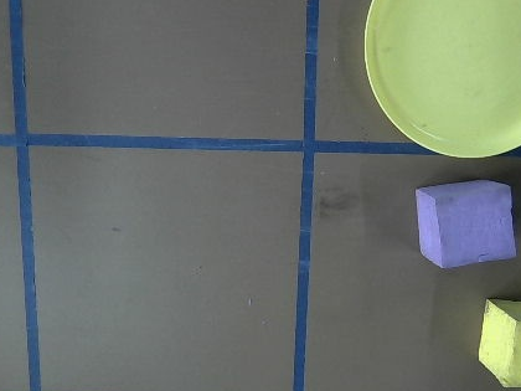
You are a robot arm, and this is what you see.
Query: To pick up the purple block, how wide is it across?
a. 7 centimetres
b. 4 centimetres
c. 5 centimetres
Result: a
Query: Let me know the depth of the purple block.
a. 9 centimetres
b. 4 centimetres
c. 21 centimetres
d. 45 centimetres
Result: d
